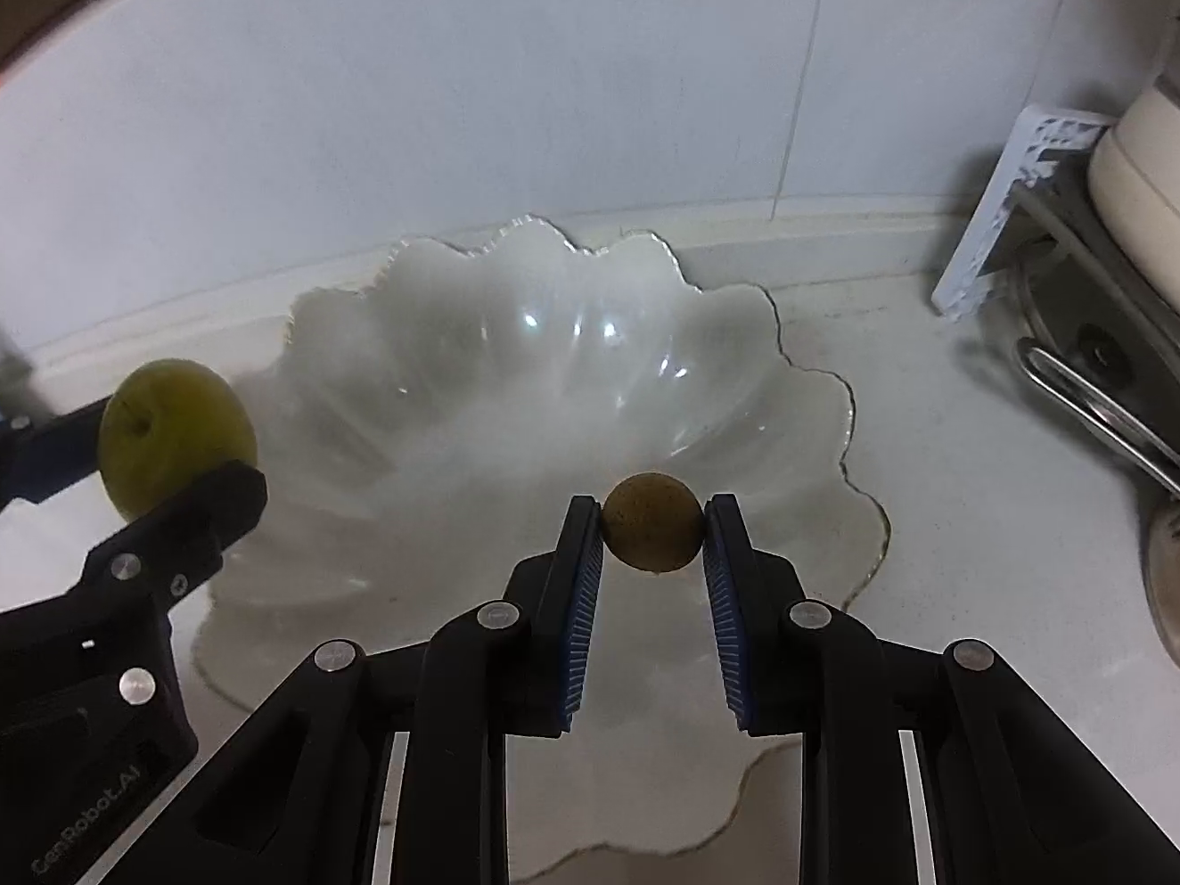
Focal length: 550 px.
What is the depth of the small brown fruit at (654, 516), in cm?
12.1
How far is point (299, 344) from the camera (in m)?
0.23
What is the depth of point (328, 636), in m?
0.18
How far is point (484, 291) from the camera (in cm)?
27.7
